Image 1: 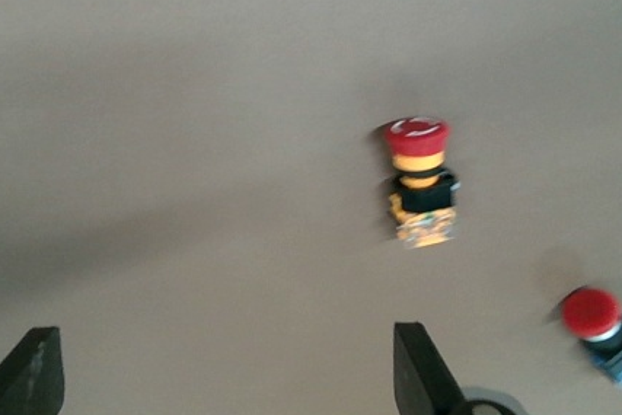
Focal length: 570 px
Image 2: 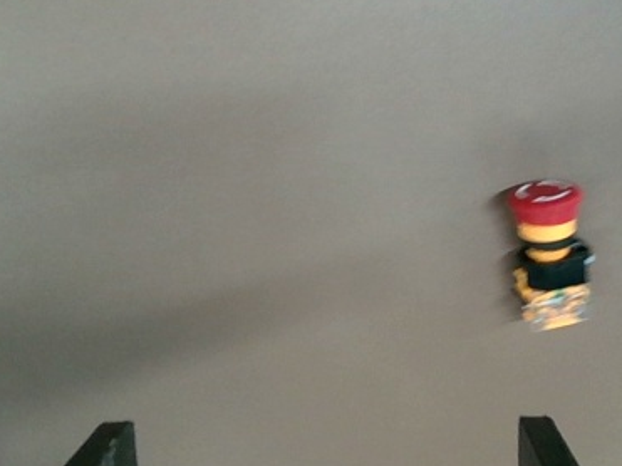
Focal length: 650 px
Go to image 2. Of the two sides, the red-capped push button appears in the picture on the right.
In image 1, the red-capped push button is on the right.
